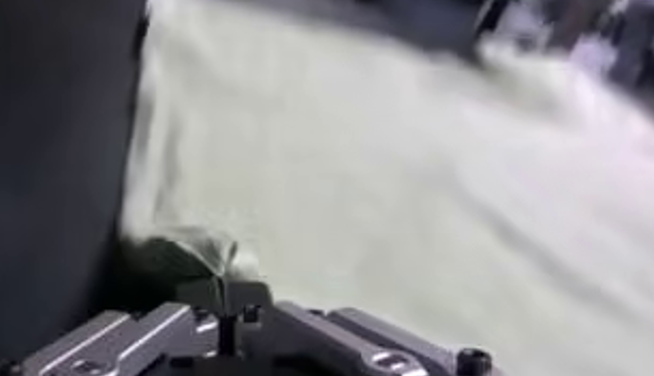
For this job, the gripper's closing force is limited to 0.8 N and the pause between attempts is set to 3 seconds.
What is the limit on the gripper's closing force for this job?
0.8 N
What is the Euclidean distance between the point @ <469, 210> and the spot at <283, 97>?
Roughly 143mm.
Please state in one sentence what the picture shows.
The picture shows a robotic gripper at the edge of a large, pale, fabric-like material, with dark areas around it.
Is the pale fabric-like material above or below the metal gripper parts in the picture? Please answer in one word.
Above
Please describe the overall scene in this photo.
A metal gripper is visible along the bottom edge, with a large, pale, fabric-like material filling much of the view beyond it. A bunched fold of the material lies near the gripper's fingertips, and a dark area occupies the left side. The background is blurred, with indistinct dark and light shapes at the upper right.
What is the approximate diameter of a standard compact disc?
About 12 centimetres
